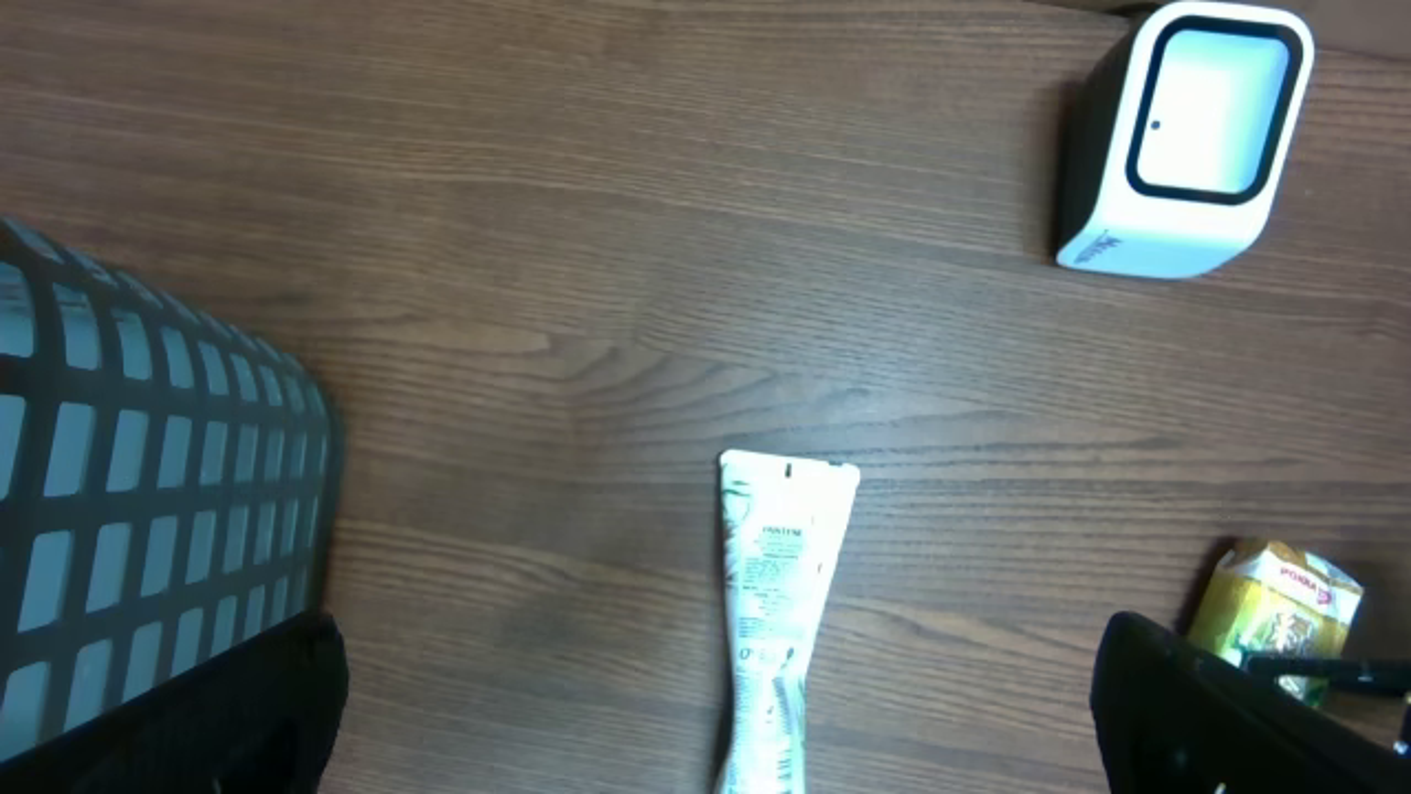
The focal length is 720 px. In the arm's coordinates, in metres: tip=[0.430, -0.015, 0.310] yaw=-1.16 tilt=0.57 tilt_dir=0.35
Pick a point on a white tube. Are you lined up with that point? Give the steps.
White tube: pixel (785, 495)
Spot straight below the gripper: (686, 520)
Offset right in the image ~ 0.054 m
Offset up in the image ~ 0.016 m
Image right, in the arm's axes = (cos(yaw), sin(yaw)) = (cos(-1.16), sin(-1.16)) = (0.399, -0.917)
Image up, in the arm's axes = (-sin(yaw), cos(yaw)) = (0.917, 0.399)
Move = offset right * image right + offset up * image up = 0.054 * (0.399, -0.917) + 0.016 * (0.917, 0.399) = (0.036, -0.043) m
Goal = tip + move = (0.430, -0.015) + (0.036, -0.043) = (0.466, -0.058) m
Distance to move = sqrt(0.036**2 + (-0.043)**2) = 0.056 m
Lined up (within 0.02 m)? 0.056 >= 0.02, so no
